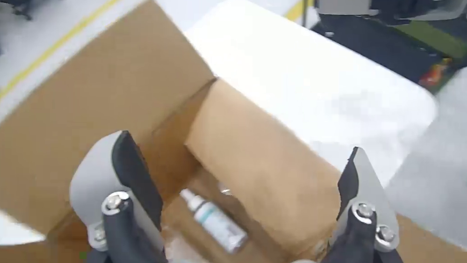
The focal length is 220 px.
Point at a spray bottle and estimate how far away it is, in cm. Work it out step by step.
Pixel: (217, 220)
Opposite edges: (202, 227), (220, 208)
Span in pixels = √((220 − 202)² + (227 − 208)²) = 26 px
True span ≈ 4.1 cm
Depth = focal length × true span / span in pixels = 220 × 4.1 / 26 = 34.7 cm
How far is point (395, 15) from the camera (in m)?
0.173
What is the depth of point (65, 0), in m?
2.030
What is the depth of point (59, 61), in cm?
165.4
